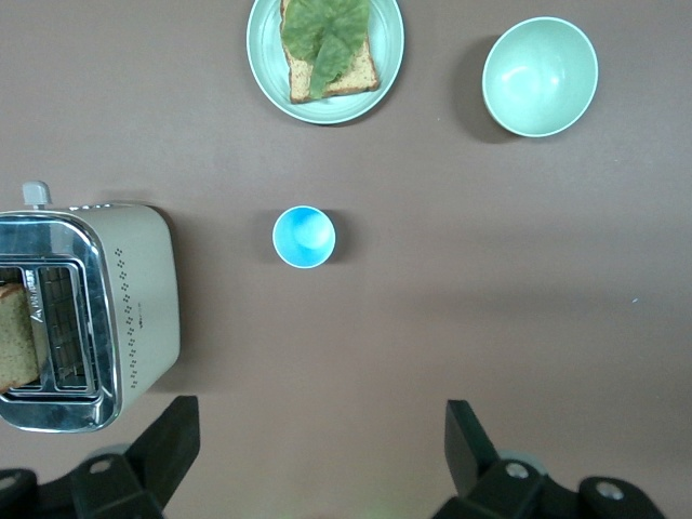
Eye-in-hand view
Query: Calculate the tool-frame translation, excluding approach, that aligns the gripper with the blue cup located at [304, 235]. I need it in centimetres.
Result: left 5.4, up 6.5
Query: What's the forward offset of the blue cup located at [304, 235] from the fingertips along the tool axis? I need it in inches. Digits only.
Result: 17.0
